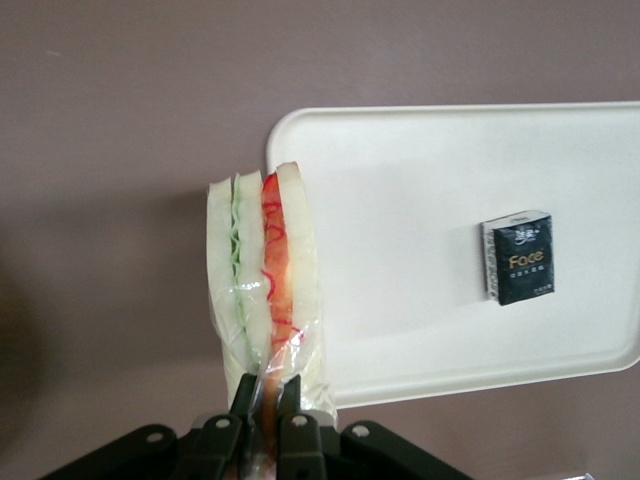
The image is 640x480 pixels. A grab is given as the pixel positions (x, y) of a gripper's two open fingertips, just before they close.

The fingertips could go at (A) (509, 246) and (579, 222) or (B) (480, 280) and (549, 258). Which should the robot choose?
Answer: B

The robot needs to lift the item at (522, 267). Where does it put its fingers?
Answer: [[472, 267], [554, 243]]

